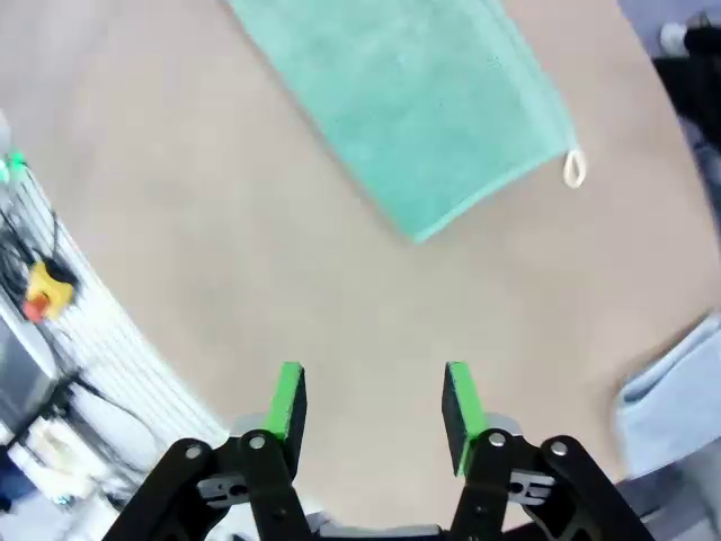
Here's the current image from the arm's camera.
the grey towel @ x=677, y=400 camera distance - 347 millimeters
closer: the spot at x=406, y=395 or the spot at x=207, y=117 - the spot at x=207, y=117
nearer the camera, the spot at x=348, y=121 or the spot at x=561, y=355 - the spot at x=348, y=121
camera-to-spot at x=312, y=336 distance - 400 millimeters
